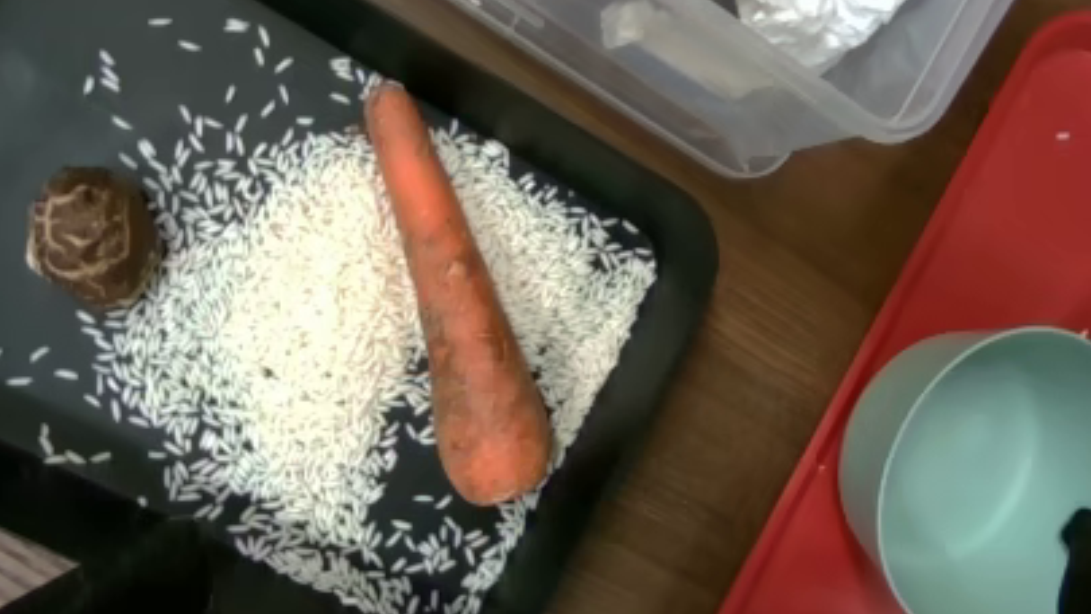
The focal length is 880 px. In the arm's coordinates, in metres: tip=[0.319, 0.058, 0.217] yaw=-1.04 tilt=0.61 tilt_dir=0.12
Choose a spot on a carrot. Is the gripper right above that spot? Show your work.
Carrot: at (491, 416)
Spot straight below the gripper: (478, 416)
Gap right in the picture ≈ 0.004 m
Gap up in the picture ≈ 0.000 m
Picture right, in the arm's axes = (cos(yaw), sin(yaw)) = (cos(-1.04), sin(-1.04)) = (0.506, -0.862)
Picture up, in the arm's axes = (-sin(yaw), cos(yaw)) = (0.862, 0.506)
Move = gap right × picture right + gap up × picture up = 0.004 × (0.506, -0.862) + 0.000 × (0.862, 0.506) = (0.002, -0.003) m
New position = tip + move = (0.319, 0.058) + (0.002, -0.003) = (0.321, 0.055) m
Length of the move = √(0.002² + (-0.003)²) = 0.004 m
Lined up (within 0.02 m)? 0.004 < 0.02, so yes
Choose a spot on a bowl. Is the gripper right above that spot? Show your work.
Bowl: at (995, 442)
Spot straight below the gripper: (478, 416)
Gap right in the picture ≈ 0.220 m
Gap up in the picture ≈ -0.017 m
Picture right, in the arm's axes = (cos(yaw), sin(yaw)) = (cos(-1.04), sin(-1.04)) = (0.506, -0.862)
Picture up, in the arm's axes = (-sin(yaw), cos(yaw)) = (0.862, 0.506)
Move = gap right × picture right + gap up × picture up = 0.220 × (0.506, -0.862) + (-0.017) × (0.862, 0.506) = (0.097, -0.198) m
New position = tip + move = (0.319, 0.058) + (0.097, -0.198) = (0.416, -0.140) m
Length of the move = √(0.097² + (-0.198)²) = 0.220 m
Lined up (within 0.02 m)? 0.220 ≥ 0.02, so no
